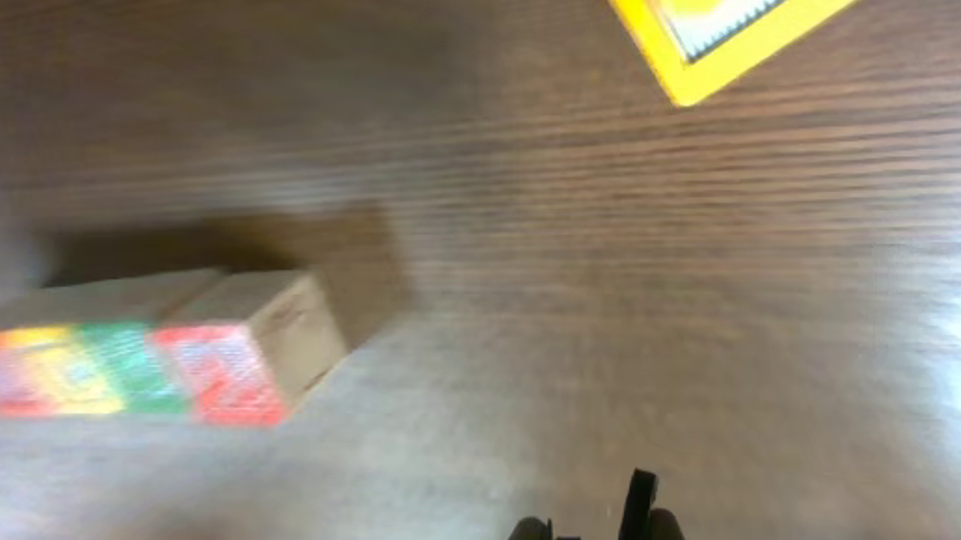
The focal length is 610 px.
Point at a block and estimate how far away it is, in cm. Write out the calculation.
Pixel: (252, 343)
Edge pixels: (190, 388), (327, 306)
Apparent size = √((327 − 190)² + (388 − 306)²) = 160 px
Physical size ≈ 4.1 cm
Depth = focal length × physical size ÷ apparent size = 610 × 4.1 ÷ 160 = 15.6 cm
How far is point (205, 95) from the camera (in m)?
0.145
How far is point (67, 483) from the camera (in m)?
0.280
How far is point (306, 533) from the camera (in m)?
0.244
